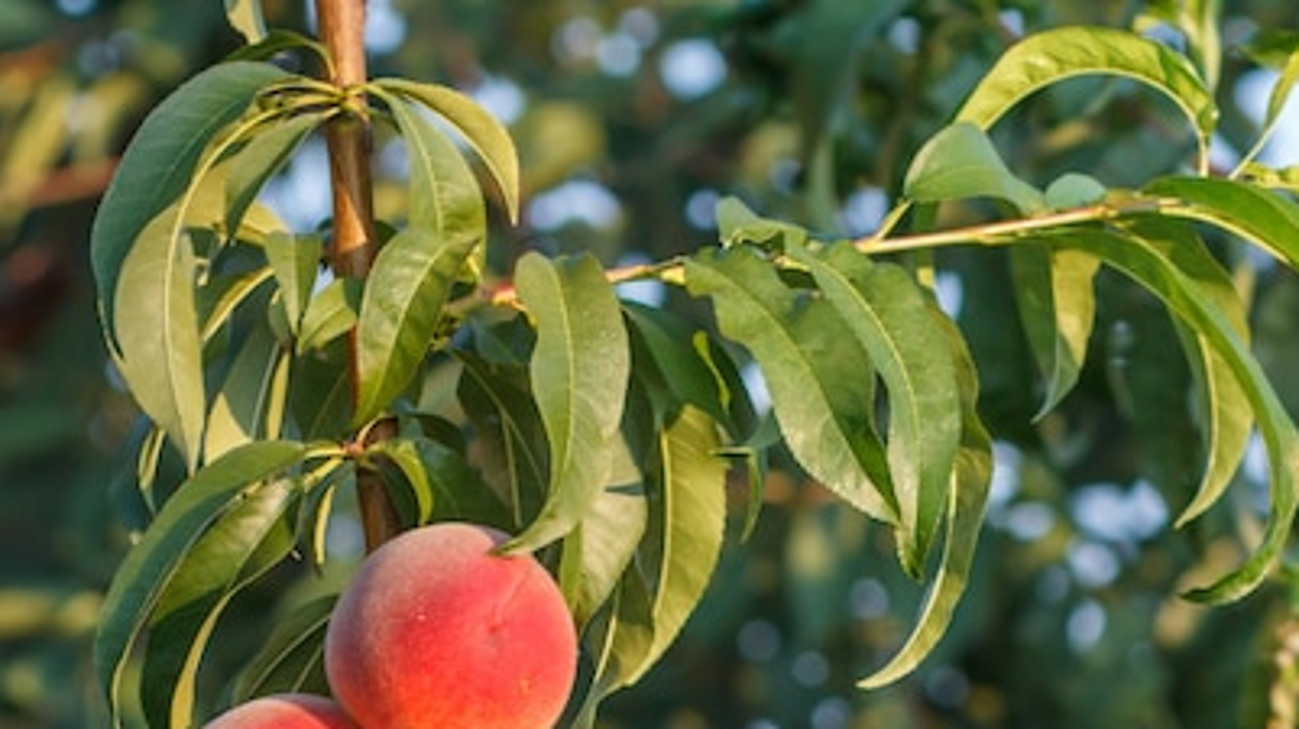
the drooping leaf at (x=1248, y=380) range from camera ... 116.0 cm.
